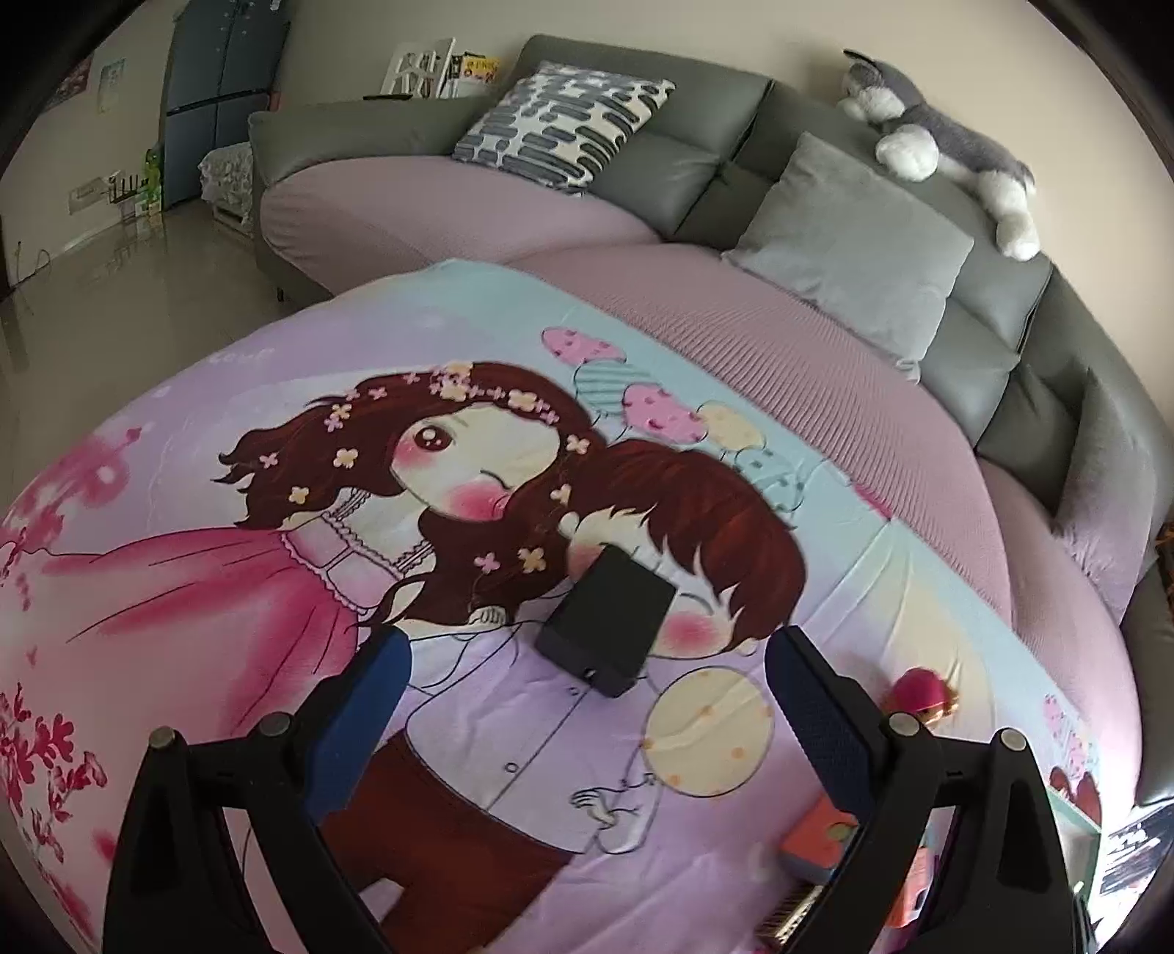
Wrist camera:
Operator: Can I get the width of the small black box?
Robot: 3.9 centimetres
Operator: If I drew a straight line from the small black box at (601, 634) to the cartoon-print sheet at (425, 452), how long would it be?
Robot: 13.1 centimetres
